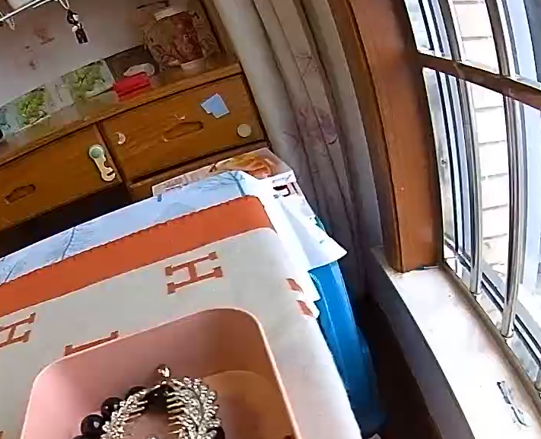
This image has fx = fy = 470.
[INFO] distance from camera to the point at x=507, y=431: 55 centimetres
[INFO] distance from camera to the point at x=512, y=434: 54 centimetres
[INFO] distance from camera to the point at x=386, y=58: 74 centimetres
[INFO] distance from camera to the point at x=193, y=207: 49 centimetres
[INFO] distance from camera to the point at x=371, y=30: 71 centimetres
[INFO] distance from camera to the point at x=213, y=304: 32 centimetres
